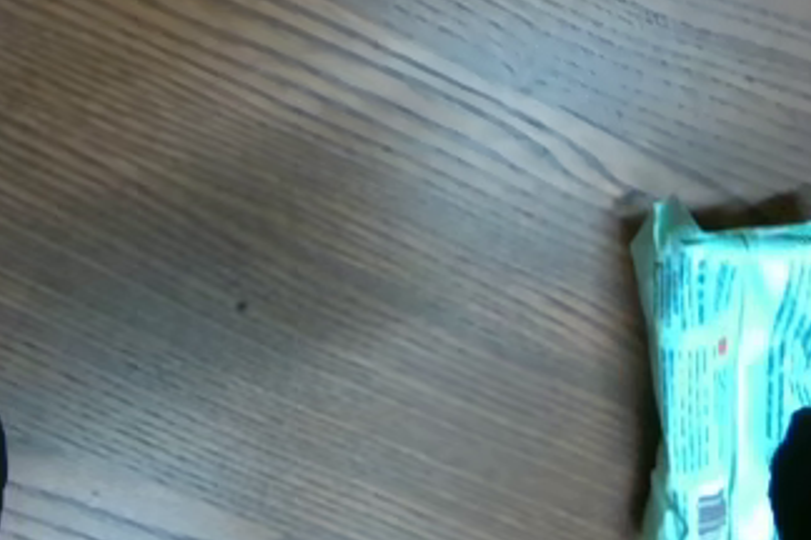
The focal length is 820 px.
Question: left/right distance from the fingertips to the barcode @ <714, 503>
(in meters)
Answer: 0.104 m to the right

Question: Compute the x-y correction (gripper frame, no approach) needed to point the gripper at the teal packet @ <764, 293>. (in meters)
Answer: 0.114 m to the right, 0.069 m down

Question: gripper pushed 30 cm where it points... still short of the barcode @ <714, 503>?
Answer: no

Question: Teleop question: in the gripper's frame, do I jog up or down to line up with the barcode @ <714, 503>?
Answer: down

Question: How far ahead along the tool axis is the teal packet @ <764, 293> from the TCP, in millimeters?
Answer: 126 mm

